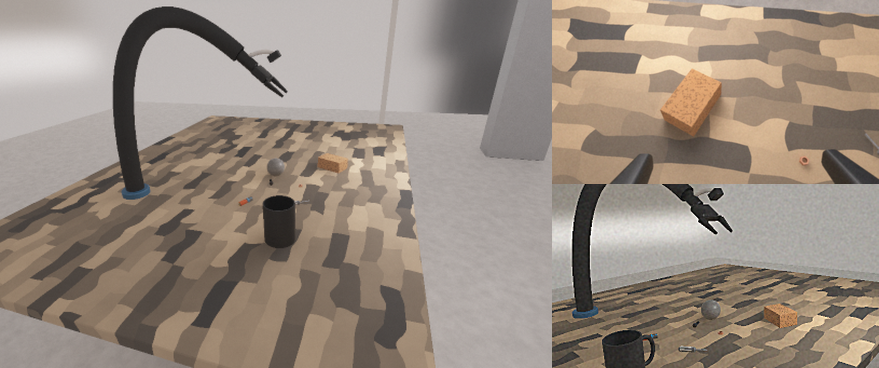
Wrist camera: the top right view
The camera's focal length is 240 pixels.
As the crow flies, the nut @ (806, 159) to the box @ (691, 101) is 21cm.
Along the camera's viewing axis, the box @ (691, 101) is 40cm out.
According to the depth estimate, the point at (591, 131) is 42cm from the camera.
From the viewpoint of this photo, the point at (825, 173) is 39cm away.
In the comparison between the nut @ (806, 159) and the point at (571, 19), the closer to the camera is the nut @ (806, 159).
